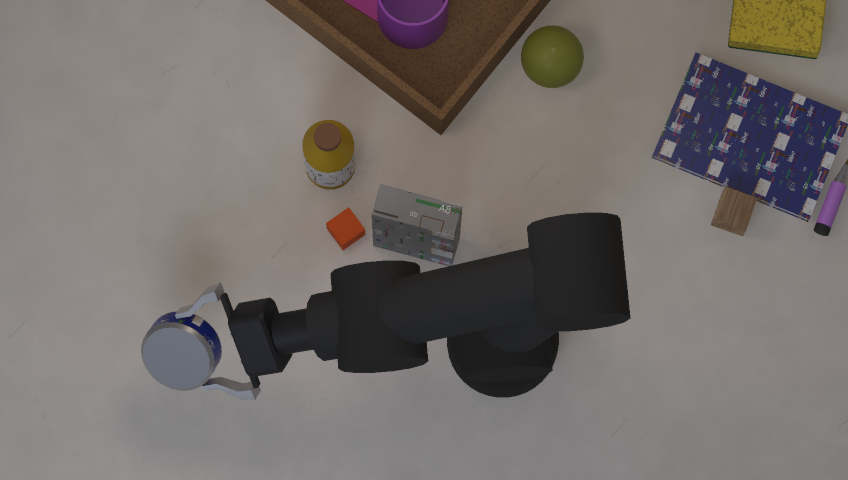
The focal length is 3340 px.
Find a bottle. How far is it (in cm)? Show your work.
Pixel: (329, 154)
Edges: (304, 157), (354, 152)
Apparent span = sqrt((354 - 304)^2 + (157 - 152)^2) = 50 px
Physical span ≈ 5.6 cm
Distance from the camera = focal length * physical span / apparent span = 3340 * 5.6 / 50 = 374.1 cm
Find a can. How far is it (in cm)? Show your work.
Pixel: (181, 351)
Edges: (159, 382), (202, 319)
Apparent span = sqrt((202 - 159)^2 + (382 - 319)^2) = 76 px
Physical span ≈ 8.8 cm
Distance from the camera = focal length * physical span / apparent span = 3340 * 8.8 / 76 = 386.7 cm
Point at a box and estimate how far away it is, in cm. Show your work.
Pixel: (416, 225)
Edges: (372, 213), (459, 237)
Apparent span = sqrt((459 - 372)^2 + (237 - 213)^2) = 90 px
Physical span ≈ 10.1 cm
Distance from the camera = focal length * physical span / apparent span = 3340 * 10.1 / 90 = 374.8 cm
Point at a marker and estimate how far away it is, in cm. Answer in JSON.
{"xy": [832, 202], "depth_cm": 384.5}
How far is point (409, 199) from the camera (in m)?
3.682
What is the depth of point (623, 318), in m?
3.424
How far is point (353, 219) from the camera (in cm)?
382.4
